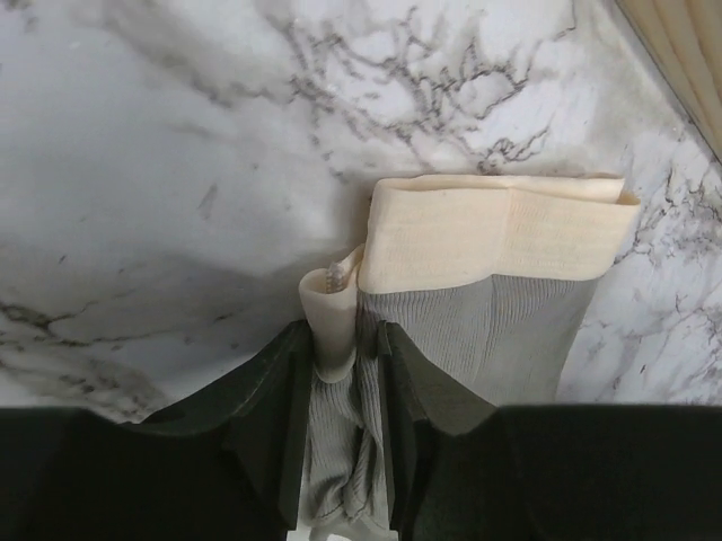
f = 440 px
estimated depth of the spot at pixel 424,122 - 14.2 centimetres
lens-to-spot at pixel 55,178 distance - 9.9 centimetres
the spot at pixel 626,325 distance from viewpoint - 28.1 centimetres
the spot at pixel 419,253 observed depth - 14.9 centimetres
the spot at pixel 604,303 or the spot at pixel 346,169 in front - The spot at pixel 346,169
